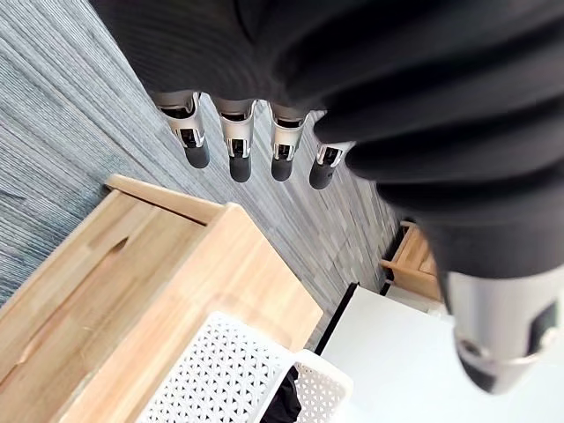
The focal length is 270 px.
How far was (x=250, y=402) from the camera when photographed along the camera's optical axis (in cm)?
24.7

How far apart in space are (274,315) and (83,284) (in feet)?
0.91

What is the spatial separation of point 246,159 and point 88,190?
0.55 meters

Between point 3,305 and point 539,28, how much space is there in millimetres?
752

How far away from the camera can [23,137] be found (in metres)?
0.47

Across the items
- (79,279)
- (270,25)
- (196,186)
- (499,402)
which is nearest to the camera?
(270,25)

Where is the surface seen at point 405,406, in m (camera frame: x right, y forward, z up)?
(0.577, 1.320, -0.922)

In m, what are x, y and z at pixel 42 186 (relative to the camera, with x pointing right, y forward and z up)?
(-0.467, 0.504, 0.065)

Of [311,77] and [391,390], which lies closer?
[311,77]

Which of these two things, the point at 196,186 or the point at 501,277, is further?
the point at 196,186

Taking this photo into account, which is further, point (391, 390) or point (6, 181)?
point (391, 390)

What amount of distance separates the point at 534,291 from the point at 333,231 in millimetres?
1296

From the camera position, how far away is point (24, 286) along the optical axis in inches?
19.14

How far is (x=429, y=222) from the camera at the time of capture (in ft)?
0.23

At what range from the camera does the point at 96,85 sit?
1.751 feet

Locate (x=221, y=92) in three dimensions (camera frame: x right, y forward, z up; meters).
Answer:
(-0.021, 0.082, 0.040)

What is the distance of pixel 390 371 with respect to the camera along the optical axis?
142.3cm

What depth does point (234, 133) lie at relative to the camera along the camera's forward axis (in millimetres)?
148

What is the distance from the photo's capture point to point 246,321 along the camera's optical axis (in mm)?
353

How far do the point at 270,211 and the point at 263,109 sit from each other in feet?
1.14

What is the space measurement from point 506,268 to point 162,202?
16.27 inches

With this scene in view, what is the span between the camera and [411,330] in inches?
58.33

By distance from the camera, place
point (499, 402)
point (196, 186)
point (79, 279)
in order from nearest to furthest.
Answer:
point (79, 279) → point (196, 186) → point (499, 402)
